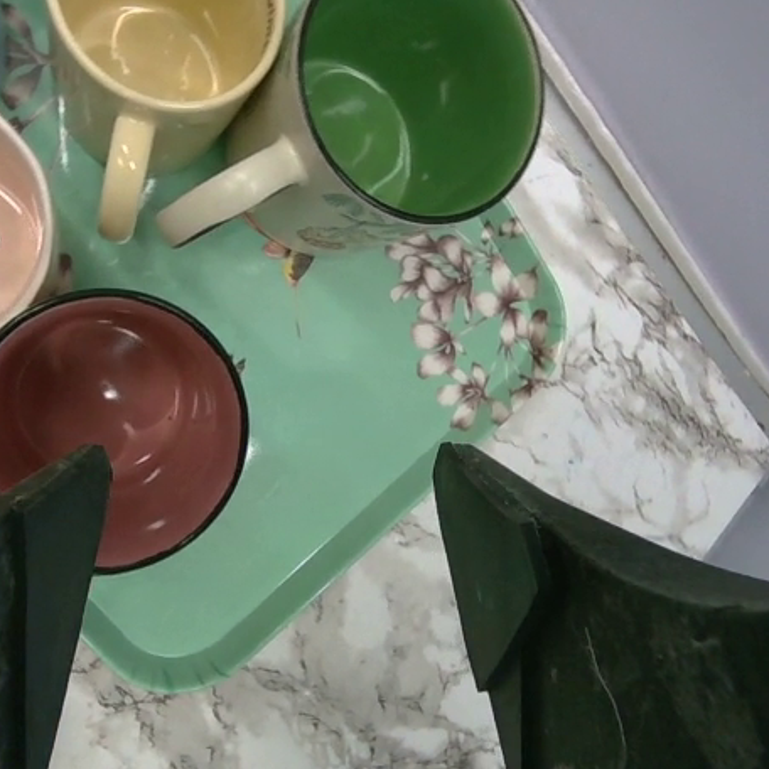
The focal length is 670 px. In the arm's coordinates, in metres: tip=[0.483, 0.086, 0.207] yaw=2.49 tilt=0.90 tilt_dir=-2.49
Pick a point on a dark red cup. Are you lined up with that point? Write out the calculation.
Dark red cup: pixel (113, 370)
Going straight down, the gripper lands at: (163, 405)
Error right in the image ≈ -0.022 m
Error up in the image ≈ 0.017 m
Image right, in the arm's axes = (cos(yaw), sin(yaw)) = (cos(2.49), sin(2.49)) = (-0.795, 0.606)
Image up, in the arm's axes = (-sin(yaw), cos(yaw)) = (-0.606, -0.795)
Move = error right × image right + error up × image up = -0.022 × (-0.795, 0.606) + 0.017 × (-0.606, -0.795) = (0.007, -0.027) m
Goal = tip + move = (0.483, 0.086) + (0.007, -0.027) = (0.490, 0.059) m
Distance to move = √(0.007² + (-0.027)²) = 0.028 m
Lined up (within 0.02 m)? 0.028 ≥ 0.02, so no
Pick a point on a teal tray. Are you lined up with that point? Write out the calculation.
Teal tray: pixel (371, 358)
Going straight down, the gripper lands at: (163, 405)
Error right in the image ≈ 0.112 m
Error up in the image ≈ 0.021 m
Image right, in the arm's axes = (cos(yaw), sin(yaw)) = (cos(2.49), sin(2.49)) = (-0.795, 0.606)
Image up, in the arm's axes = (-sin(yaw), cos(yaw)) = (-0.606, -0.795)
Move = error right × image right + error up × image up = 0.112 × (-0.795, 0.606) + 0.021 × (-0.606, -0.795) = (-0.102, 0.051) m
Goal = tip + move = (0.483, 0.086) + (-0.102, 0.051) = (0.381, 0.137) m
Distance to move = √((-0.102)² + 0.051²) = 0.114 m
Lined up (within 0.02 m)? 0.114 ≥ 0.02, so no
